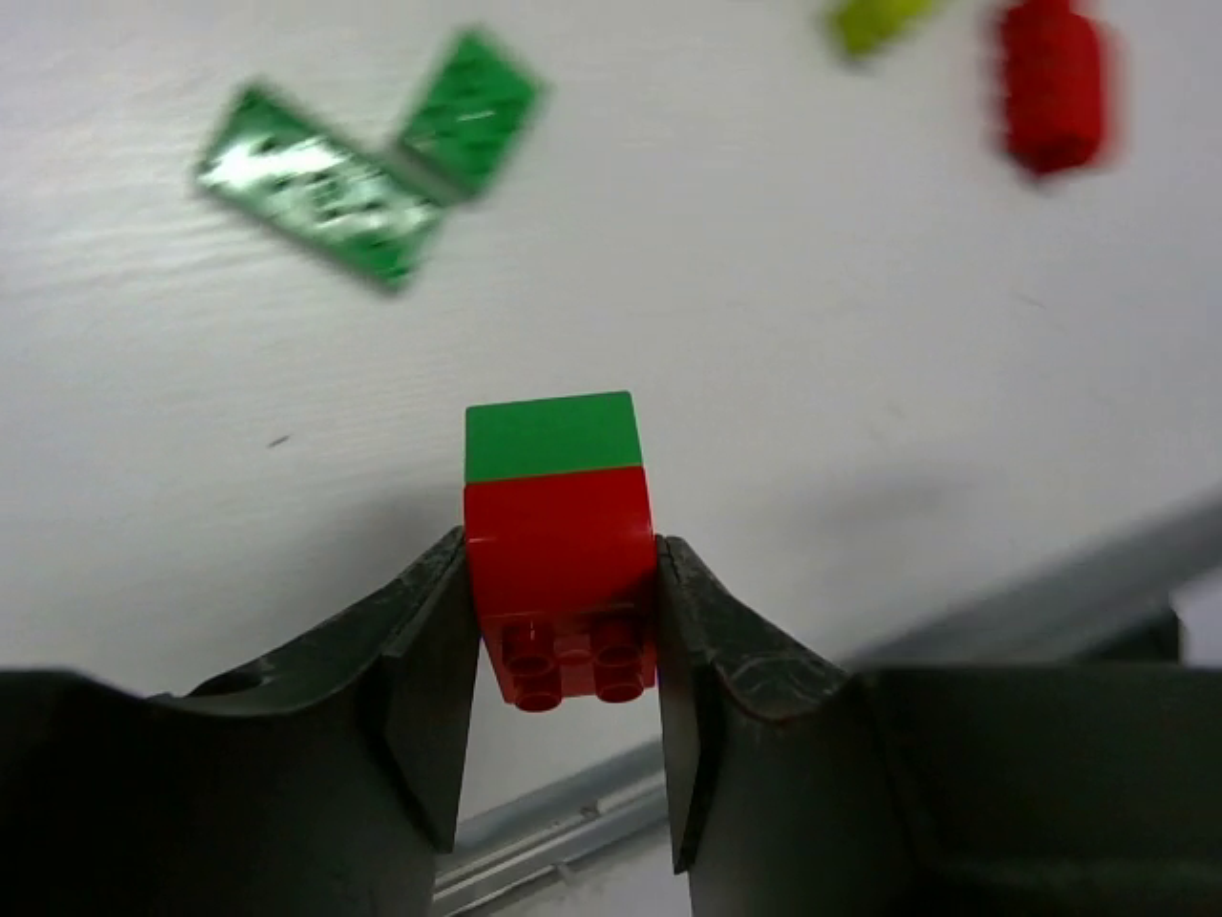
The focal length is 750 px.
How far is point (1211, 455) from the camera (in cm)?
45.8
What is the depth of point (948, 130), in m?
0.339
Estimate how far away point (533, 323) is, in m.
0.265
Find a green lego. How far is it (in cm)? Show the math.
Position in the image: (273, 161)
Edges: (294, 238), (349, 144)
Apparent size = sqrt((349 - 294)^2 + (238 - 144)^2) = 109 px
True size ≈ 3.3 cm
Distance from the camera = focal length * true size / apparent size = 750 * 3.3 / 109 = 22.7 cm
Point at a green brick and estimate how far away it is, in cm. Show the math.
Position in the image: (583, 430)
Edges: (467, 445), (636, 428)
Apparent size = sqrt((636 - 467)^2 + (445 - 428)^2) = 170 px
True size ≈ 3.1 cm
Distance from the camera = focal length * true size / apparent size = 750 * 3.1 / 170 = 13.7 cm
